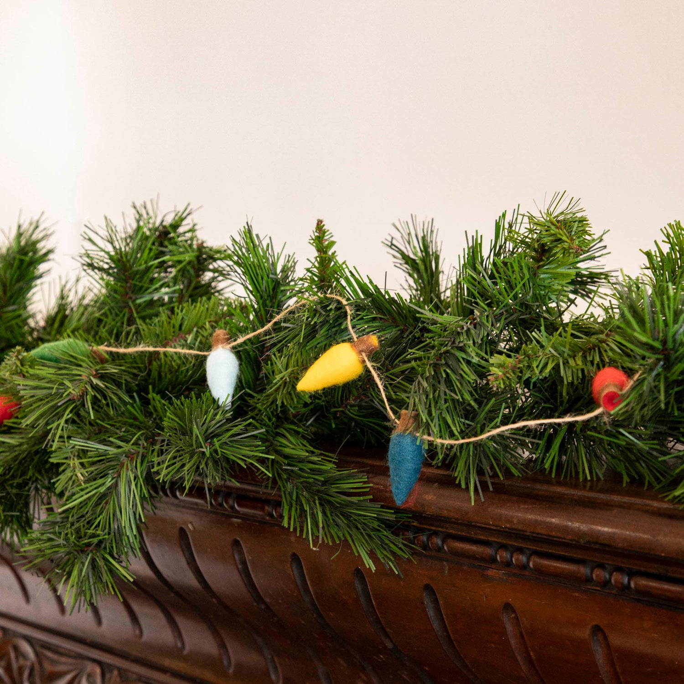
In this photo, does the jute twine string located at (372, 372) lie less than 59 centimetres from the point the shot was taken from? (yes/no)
No.
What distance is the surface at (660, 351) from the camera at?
69.6 centimetres.
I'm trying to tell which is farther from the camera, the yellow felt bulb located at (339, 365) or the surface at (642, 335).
The yellow felt bulb located at (339, 365).
